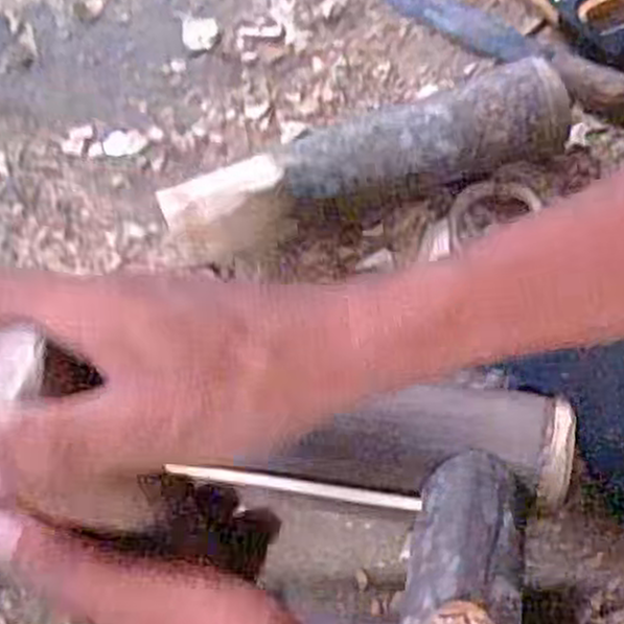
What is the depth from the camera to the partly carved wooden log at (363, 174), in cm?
66.3
